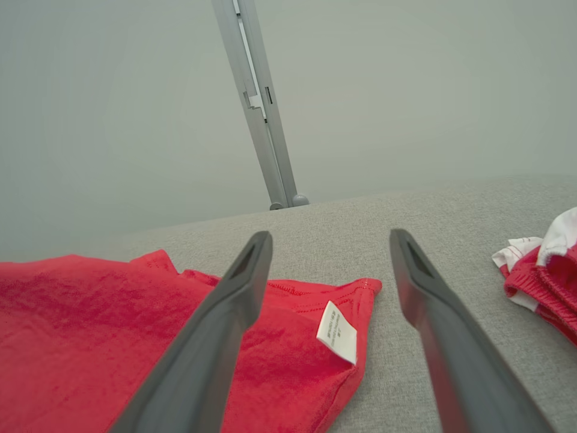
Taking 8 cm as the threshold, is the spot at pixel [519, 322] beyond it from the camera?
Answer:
Yes
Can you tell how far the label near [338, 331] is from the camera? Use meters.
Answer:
Approximately 0.183 m
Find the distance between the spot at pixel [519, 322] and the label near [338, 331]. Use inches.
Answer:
Approximately 5.2 in
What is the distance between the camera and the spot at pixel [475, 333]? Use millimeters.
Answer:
Approximately 63 mm
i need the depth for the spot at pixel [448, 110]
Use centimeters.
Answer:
Approximately 60.7 cm
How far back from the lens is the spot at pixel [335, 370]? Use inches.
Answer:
Approximately 7.2 in
